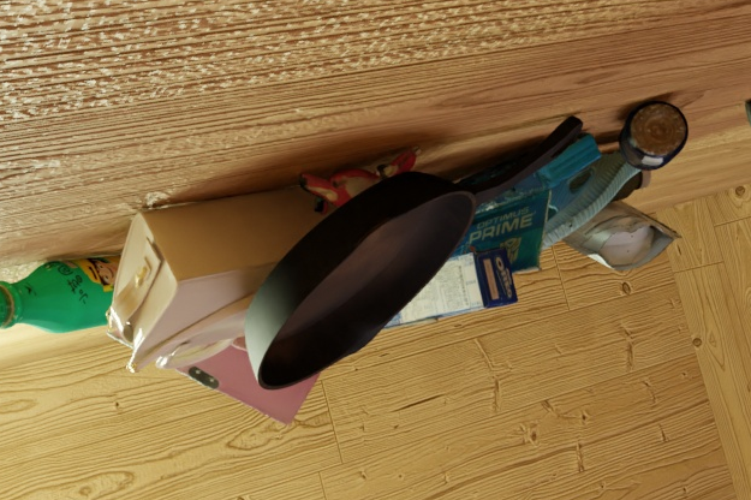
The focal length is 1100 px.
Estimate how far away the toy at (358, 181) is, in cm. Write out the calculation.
Edges: (301, 186), (417, 158)
Real size ≈ 9.7 cm
Apparent size = sqrt((417 - 301)^2 + (186 - 158)^2) = 119 px
Depth = focal length * real size / apparent size = 1100 * 9.7 / 119 = 89.7 cm
